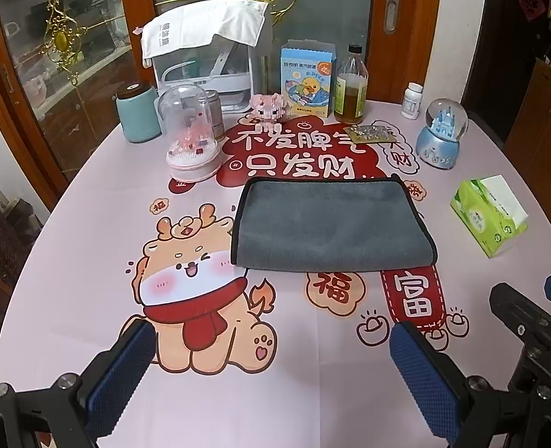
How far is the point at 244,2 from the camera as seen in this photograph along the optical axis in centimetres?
50.9

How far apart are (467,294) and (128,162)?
2.333 ft

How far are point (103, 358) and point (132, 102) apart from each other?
2.061 ft

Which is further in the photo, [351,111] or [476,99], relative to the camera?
[476,99]

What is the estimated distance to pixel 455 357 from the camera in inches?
11.12

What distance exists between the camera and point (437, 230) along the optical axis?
16.74 inches

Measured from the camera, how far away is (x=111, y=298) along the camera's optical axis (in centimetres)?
34.8

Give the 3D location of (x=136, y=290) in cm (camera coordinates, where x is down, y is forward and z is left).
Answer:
(9.3, 35.9, 20.1)

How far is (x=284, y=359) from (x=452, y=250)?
1.060 ft

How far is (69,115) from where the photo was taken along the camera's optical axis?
2.807 feet

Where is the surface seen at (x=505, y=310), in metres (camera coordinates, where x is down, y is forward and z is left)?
(0.044, 0.107, -0.125)

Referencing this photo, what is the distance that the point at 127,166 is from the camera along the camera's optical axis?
1.828 ft

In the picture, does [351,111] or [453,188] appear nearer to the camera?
[453,188]

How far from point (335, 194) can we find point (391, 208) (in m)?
0.099

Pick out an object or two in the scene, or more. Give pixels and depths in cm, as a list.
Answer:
- grey towel (330, 226): 41.8 cm
- pink domed toy (192, 142): 47.0 cm
- covered white appliance (204, 53): 56.4 cm
- teal canister (137, 112): 55.9 cm

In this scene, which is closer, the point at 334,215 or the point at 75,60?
the point at 334,215

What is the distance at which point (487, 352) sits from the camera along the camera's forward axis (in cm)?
28.0

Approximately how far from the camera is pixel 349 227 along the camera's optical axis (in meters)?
0.415
